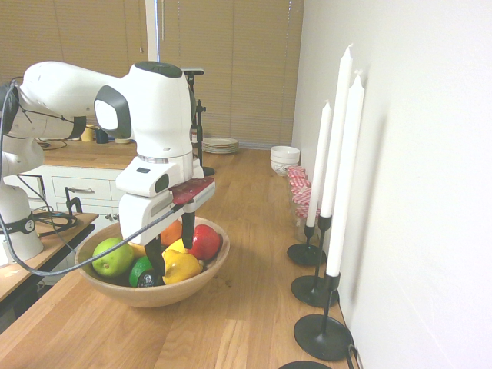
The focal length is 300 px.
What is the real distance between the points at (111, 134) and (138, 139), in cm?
5.6
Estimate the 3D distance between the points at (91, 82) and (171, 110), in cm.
29.1
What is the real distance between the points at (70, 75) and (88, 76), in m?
0.031
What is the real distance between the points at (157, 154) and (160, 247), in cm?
16.5
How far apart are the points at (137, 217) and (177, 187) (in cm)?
8.5
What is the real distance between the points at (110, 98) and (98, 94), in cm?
3.3
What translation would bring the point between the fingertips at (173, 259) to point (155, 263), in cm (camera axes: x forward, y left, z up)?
-5.6, 1.7, 0.7
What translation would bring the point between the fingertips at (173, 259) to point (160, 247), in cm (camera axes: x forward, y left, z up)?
-6.7, 0.6, 3.6
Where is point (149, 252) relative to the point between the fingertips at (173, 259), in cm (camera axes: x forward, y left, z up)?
-6.6, 2.4, 2.8
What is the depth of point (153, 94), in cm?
41.5
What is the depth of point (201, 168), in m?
0.573
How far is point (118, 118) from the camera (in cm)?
45.0
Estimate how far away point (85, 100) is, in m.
0.615
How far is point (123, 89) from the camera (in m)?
0.448
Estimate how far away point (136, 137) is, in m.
0.464
